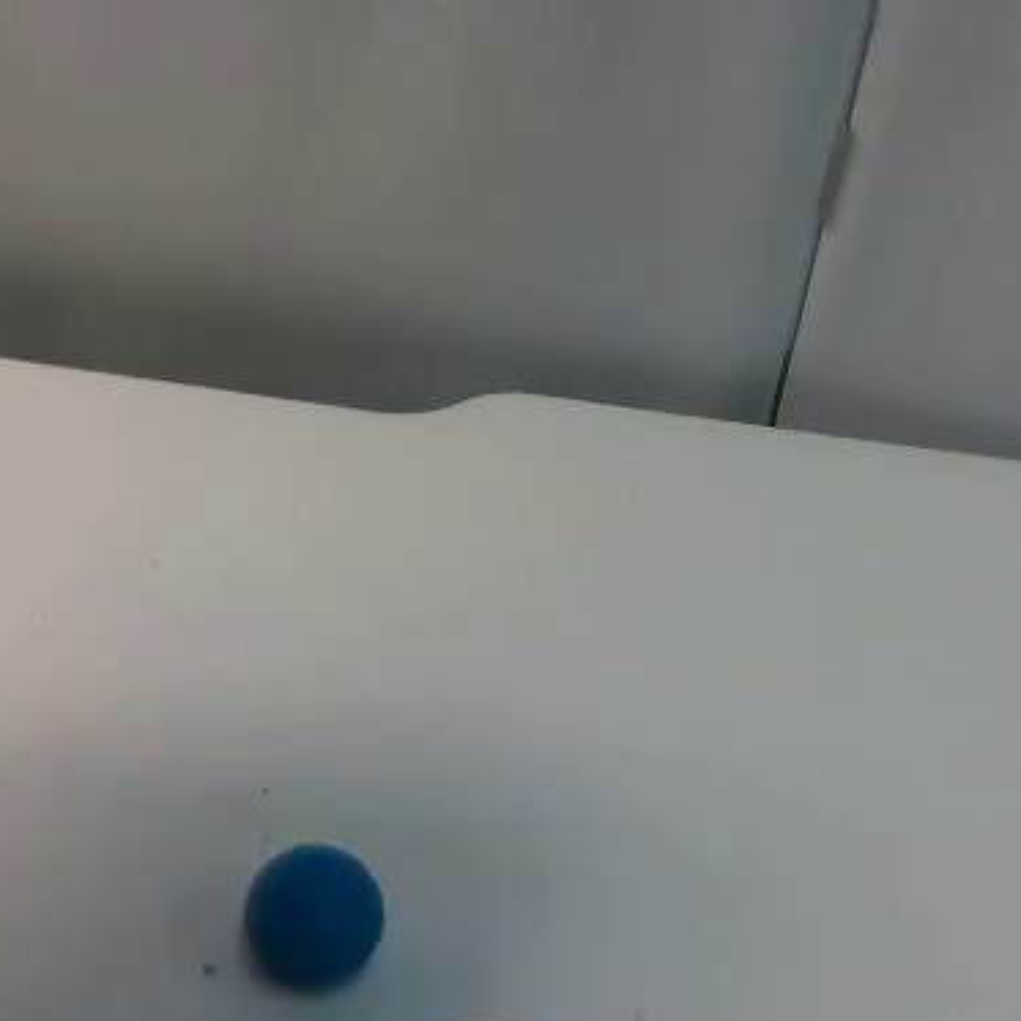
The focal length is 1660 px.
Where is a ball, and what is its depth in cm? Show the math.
Location: (313, 918)
Edges: (313, 844), (313, 994)
Span in pixels = 994 - 844 = 150 px
True span ~ 4.7 cm
Distance = focal length * true span / span in pixels = 1660 * 4.7 / 150 = 52.0 cm
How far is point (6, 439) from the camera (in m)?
0.695
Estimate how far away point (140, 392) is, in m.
0.731
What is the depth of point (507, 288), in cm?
77.6
